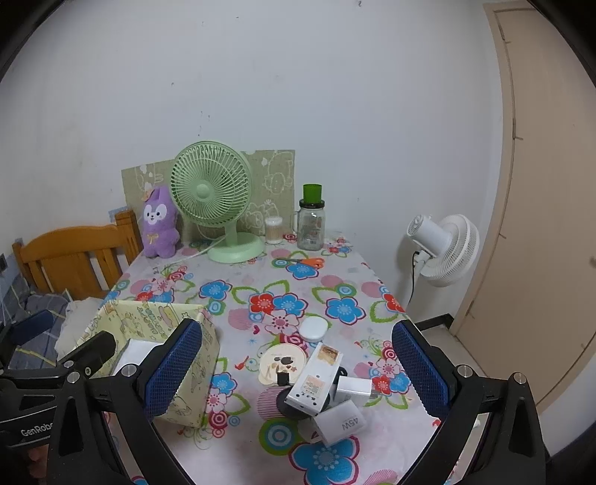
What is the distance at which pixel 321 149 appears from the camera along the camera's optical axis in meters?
0.678

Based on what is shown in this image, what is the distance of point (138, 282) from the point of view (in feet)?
1.669

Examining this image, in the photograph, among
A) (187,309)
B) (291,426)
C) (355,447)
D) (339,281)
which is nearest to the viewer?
(355,447)

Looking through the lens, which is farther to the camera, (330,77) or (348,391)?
(330,77)

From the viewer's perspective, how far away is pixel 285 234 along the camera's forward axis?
780 millimetres

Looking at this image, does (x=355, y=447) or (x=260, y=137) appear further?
(x=260, y=137)

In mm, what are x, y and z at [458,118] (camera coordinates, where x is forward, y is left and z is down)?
(653, -682, -575)

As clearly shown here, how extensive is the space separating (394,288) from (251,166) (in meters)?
0.818

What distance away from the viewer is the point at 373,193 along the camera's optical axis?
2.546 ft

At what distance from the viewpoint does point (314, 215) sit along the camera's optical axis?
62.9cm

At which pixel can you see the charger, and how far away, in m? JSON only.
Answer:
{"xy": [340, 419], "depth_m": 0.224}

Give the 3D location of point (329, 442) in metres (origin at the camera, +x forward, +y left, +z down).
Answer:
(0.198, -0.039, 0.215)

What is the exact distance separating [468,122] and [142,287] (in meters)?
1.338

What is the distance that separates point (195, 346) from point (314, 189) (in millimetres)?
556

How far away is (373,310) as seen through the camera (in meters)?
0.442

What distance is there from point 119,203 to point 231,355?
2.251ft

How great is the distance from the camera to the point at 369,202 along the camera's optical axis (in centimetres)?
79.0

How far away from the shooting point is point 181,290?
19.43 inches
